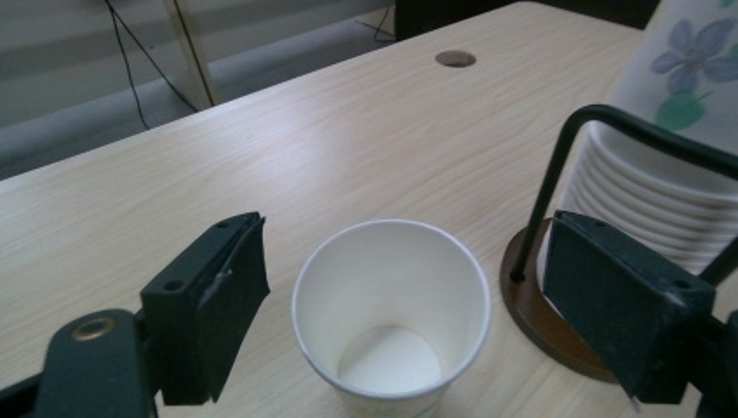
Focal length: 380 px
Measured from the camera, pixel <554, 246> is 9 cm away.
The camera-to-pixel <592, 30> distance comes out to 51 cm.
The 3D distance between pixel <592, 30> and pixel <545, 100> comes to 22 cm.
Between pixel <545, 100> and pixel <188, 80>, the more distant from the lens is pixel <188, 80>.
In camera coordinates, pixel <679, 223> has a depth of 13 cm.
